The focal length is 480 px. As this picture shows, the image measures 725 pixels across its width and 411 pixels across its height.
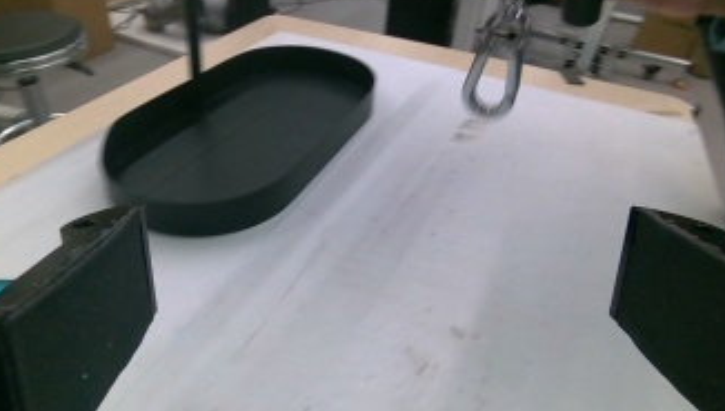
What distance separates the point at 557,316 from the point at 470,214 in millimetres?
99

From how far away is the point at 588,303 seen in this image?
0.306 m

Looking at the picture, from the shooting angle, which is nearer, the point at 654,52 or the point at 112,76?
the point at 112,76

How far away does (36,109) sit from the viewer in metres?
1.261

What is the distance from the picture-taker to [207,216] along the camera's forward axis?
31.2 cm

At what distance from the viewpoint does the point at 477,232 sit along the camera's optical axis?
349 millimetres

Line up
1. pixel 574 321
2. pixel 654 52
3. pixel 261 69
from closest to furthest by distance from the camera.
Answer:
pixel 574 321
pixel 261 69
pixel 654 52

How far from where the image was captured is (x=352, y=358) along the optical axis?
0.846ft

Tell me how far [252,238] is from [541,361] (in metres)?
0.190

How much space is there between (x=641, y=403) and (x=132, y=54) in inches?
94.28

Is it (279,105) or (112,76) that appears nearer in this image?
(279,105)

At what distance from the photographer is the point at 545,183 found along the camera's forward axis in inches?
15.98

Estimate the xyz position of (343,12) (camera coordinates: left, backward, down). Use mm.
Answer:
(107, -2658, -1074)

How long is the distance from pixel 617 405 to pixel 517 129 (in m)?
0.284

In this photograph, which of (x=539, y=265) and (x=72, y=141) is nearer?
(x=539, y=265)

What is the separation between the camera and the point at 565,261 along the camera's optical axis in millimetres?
334

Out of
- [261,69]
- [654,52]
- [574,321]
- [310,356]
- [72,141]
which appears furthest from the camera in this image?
[654,52]

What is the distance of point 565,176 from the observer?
41.7 centimetres

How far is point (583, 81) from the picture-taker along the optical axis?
602mm

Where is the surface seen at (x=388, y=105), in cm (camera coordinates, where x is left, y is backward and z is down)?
(-2.5, -49.4, -10.2)

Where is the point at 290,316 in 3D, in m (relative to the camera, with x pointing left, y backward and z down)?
(0.042, -0.276, 0.064)

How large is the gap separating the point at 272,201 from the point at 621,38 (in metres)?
2.604

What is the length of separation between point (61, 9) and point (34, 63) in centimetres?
113.1
